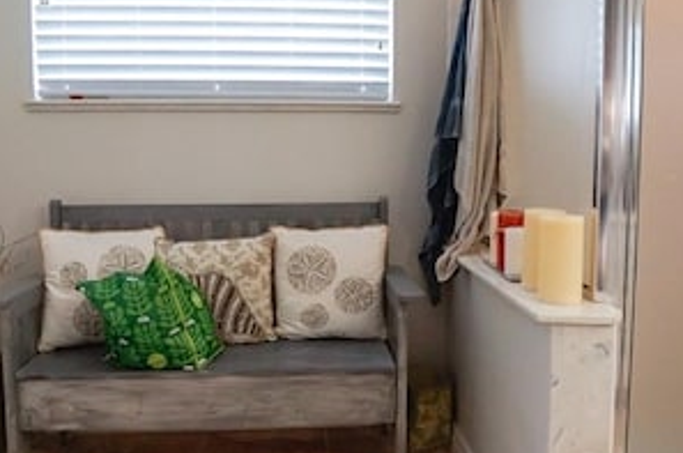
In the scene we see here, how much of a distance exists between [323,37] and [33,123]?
1.15 m

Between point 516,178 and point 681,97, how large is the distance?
653 mm

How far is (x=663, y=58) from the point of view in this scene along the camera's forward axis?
56.7 inches

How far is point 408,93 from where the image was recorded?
2.47 metres

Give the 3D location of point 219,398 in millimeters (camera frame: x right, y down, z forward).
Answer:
(-371, 527, 2008)

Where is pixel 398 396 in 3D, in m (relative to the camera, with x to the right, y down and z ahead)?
(0.18, 0.53, 2.02)

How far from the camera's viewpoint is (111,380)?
1990 mm

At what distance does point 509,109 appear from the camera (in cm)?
206

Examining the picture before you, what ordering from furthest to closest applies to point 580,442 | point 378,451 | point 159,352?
point 378,451 → point 159,352 → point 580,442

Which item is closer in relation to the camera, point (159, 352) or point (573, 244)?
point (573, 244)

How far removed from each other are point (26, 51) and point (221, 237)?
102 centimetres

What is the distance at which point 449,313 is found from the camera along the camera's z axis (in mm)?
2539

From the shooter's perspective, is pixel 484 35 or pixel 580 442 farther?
pixel 484 35

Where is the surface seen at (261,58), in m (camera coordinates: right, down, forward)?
(-0.31, -0.65, 2.46)

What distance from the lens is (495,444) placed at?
75.7 inches

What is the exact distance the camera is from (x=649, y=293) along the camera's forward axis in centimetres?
149

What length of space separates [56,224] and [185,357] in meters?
0.82

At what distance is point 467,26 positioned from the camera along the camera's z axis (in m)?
2.20

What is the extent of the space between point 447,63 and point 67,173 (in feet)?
4.99

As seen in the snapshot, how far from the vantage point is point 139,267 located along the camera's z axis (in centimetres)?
226

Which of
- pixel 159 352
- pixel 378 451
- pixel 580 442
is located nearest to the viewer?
pixel 580 442

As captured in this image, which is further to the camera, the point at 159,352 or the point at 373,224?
the point at 373,224

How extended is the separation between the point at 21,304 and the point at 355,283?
3.51 ft
